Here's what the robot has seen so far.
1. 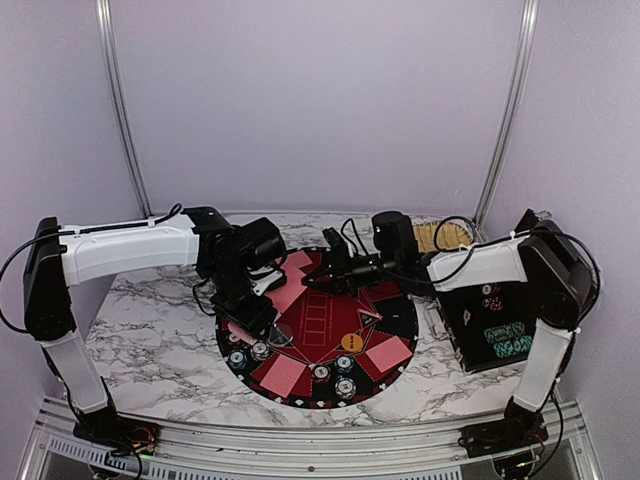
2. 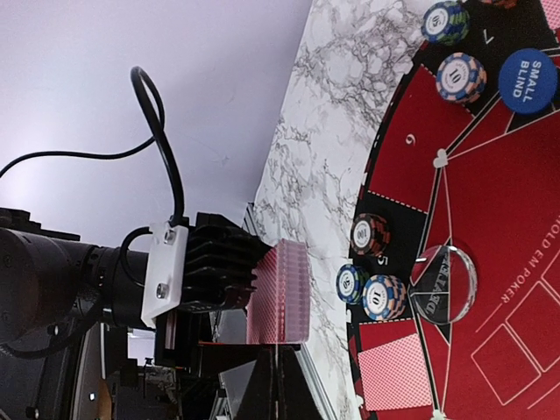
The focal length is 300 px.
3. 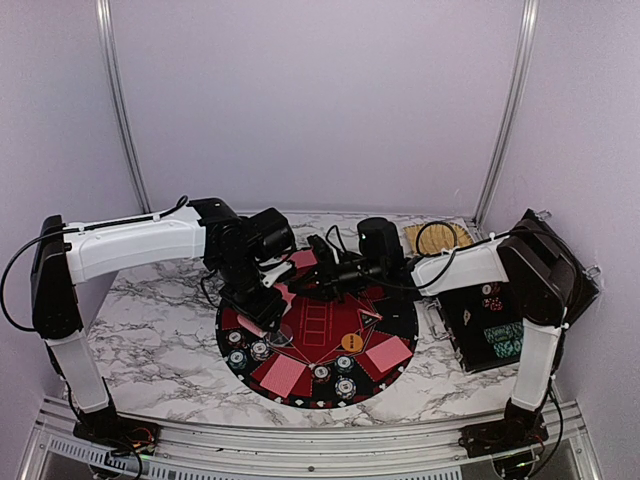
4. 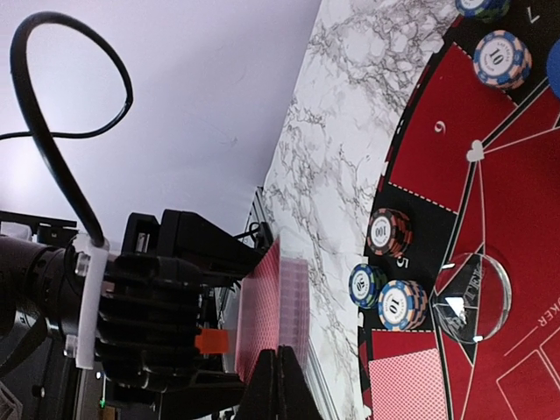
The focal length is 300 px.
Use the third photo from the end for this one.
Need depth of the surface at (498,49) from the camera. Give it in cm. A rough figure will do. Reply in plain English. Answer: The z-distance from the camera to the surface at (498,49) is 16 cm.
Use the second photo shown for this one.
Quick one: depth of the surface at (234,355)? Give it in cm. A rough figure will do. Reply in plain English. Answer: Measured from the camera, the surface at (234,355) is 17 cm away.
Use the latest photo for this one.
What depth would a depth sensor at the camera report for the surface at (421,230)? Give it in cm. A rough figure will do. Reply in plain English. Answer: From where the picture was taken, the surface at (421,230) is about 23 cm away.
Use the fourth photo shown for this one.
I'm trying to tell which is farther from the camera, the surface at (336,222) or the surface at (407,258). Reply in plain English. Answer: Of the surface at (336,222) and the surface at (407,258), the more distant from the viewpoint is the surface at (336,222).
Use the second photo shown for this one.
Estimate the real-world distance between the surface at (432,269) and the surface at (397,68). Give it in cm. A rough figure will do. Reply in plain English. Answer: Going straight from the surface at (432,269) to the surface at (397,68) covers 21 cm.
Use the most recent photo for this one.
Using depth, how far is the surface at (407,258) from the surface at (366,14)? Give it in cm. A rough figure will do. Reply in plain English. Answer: From the surface at (407,258) to the surface at (366,14) it is 31 cm.
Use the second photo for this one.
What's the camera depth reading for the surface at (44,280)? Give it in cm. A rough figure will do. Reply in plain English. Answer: The camera's distance to the surface at (44,280) comes out to 11 cm.
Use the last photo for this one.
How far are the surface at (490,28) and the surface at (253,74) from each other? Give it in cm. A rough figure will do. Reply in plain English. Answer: From the surface at (490,28) to the surface at (253,74) it is 48 cm.
